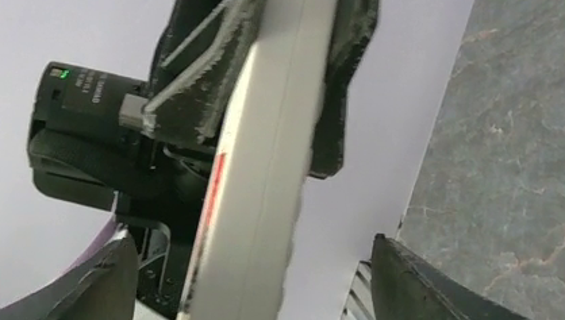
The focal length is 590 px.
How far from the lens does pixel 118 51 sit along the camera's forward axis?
0.701 metres

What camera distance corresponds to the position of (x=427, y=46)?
30.34 inches

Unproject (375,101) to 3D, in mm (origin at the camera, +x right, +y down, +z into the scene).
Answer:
(121, -76, 776)

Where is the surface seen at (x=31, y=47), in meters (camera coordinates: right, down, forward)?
(-0.296, -0.132, 0.681)

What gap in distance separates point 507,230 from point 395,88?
294mm

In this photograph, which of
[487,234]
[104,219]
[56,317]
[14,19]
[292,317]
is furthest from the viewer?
[292,317]

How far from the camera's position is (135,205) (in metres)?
0.307

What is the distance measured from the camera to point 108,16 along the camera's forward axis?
0.691 metres

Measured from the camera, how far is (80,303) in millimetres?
100

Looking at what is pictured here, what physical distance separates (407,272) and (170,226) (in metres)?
0.213

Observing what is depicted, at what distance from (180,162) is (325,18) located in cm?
15.4

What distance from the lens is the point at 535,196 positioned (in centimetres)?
50.8

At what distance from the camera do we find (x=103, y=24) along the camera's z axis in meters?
0.692

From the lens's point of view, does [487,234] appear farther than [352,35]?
Yes

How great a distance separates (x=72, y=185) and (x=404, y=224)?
1.656ft

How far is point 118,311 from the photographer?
0.126 metres

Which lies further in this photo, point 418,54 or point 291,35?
point 418,54

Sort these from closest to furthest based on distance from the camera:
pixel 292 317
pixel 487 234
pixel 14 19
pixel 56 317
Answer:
pixel 56 317 < pixel 487 234 < pixel 14 19 < pixel 292 317

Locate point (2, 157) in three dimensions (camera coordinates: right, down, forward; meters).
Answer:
(-0.344, -0.003, 0.700)

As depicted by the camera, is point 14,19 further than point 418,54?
No

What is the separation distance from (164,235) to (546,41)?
0.409 meters

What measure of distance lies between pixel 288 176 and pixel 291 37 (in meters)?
0.036

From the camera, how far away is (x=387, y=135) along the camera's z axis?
78.9cm
